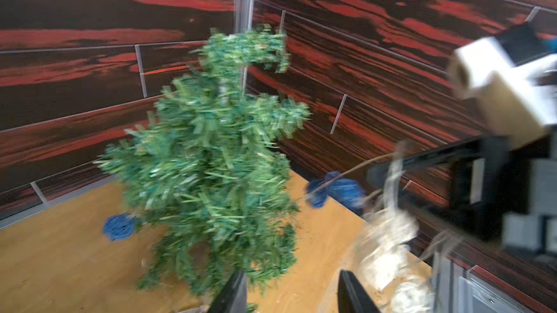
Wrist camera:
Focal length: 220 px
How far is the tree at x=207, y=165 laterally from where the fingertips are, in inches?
It's 3.3 in left.
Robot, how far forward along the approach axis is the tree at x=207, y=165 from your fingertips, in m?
0.132 m more.
